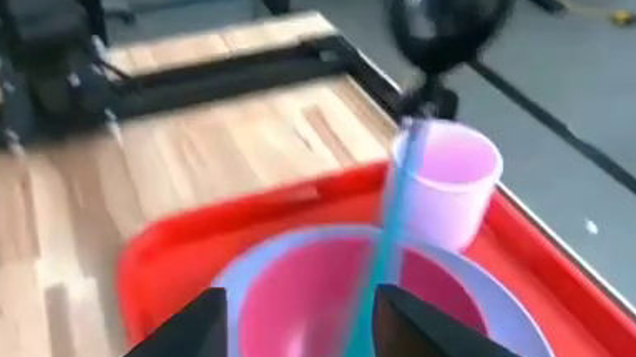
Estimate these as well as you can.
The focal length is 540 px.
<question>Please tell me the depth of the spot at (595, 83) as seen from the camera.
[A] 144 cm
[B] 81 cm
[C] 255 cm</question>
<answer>C</answer>
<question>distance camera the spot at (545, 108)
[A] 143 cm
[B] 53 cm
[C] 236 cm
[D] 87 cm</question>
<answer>C</answer>
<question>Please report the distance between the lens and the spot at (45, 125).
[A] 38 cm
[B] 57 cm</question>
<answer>B</answer>
